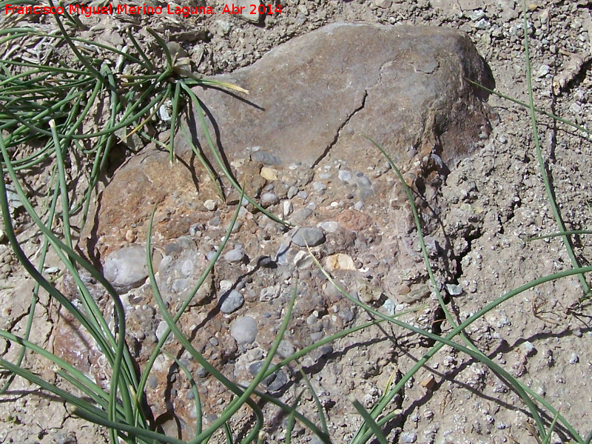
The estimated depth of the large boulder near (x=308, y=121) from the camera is 0.495 m.
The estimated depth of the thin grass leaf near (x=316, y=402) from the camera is 0.406 m.
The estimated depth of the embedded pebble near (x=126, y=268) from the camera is 0.454 m.
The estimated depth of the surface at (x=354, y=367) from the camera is 0.430 m.
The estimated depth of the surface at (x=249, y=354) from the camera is 0.431 m.
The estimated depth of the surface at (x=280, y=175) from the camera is 0.477 m.
